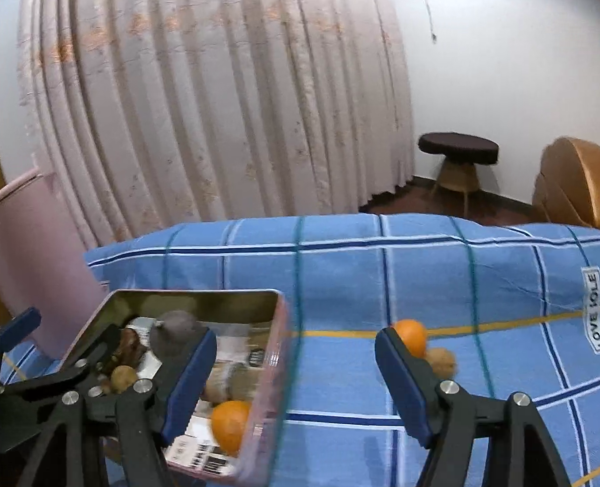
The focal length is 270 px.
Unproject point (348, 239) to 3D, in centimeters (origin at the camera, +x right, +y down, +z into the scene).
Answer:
(4.4, -0.4, 24.3)

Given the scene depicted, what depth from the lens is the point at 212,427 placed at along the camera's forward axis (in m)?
0.134

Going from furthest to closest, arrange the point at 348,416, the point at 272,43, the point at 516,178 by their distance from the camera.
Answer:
1. the point at 516,178
2. the point at 272,43
3. the point at 348,416

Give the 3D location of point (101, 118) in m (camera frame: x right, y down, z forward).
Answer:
(-0.636, -0.418, 0.635)

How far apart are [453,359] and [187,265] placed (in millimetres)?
266

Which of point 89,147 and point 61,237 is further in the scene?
point 89,147

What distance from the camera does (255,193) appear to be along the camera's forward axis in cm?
116.9

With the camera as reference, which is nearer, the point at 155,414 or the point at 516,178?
the point at 155,414

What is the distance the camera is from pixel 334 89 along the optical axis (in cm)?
135.5

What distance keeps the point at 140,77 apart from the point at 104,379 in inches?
36.48

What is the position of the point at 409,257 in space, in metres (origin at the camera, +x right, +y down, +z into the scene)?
(0.092, 0.011, 0.217)

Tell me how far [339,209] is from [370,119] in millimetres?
704

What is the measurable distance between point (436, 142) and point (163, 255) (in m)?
1.793

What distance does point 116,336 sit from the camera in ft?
0.454

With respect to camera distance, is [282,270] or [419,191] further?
[419,191]

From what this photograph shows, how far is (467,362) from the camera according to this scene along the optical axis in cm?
16.9

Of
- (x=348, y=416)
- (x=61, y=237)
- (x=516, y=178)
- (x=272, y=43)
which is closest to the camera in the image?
(x=348, y=416)

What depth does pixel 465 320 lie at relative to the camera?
0.191m

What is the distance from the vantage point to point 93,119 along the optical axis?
622 mm

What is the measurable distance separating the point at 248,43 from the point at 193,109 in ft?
1.303

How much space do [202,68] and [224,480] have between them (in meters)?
1.179

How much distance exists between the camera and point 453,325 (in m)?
0.194

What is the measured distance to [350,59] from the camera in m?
1.404
